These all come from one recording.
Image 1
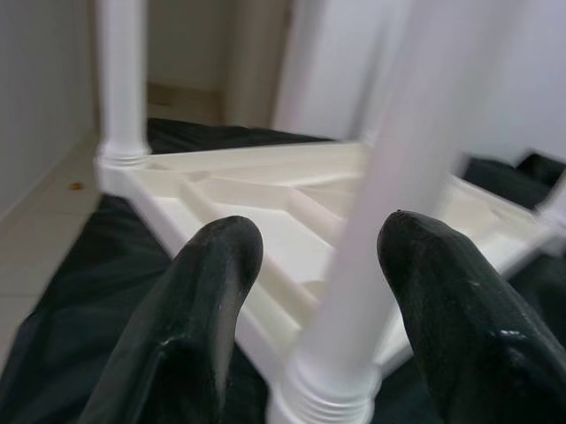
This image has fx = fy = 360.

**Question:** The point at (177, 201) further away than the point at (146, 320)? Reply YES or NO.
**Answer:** YES

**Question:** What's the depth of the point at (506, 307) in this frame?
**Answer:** 60mm

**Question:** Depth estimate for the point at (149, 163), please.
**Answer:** 378mm

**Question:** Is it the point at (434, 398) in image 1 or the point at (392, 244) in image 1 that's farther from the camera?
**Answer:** the point at (392, 244) in image 1

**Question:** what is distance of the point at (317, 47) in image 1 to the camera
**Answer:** 803mm

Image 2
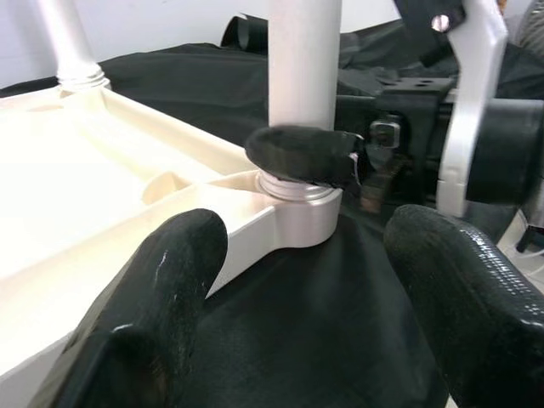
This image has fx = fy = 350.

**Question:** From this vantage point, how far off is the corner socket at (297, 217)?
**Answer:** 191mm

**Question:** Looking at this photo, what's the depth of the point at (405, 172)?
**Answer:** 154mm

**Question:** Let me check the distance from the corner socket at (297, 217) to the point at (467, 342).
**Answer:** 131mm

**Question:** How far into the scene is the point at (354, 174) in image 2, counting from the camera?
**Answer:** 149mm

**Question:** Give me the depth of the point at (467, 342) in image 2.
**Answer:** 63mm

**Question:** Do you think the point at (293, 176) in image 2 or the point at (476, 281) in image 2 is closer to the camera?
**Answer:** the point at (476, 281) in image 2

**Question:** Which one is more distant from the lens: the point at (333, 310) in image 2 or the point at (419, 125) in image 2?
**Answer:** the point at (333, 310) in image 2

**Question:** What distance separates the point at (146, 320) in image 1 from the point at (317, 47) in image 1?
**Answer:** 841mm

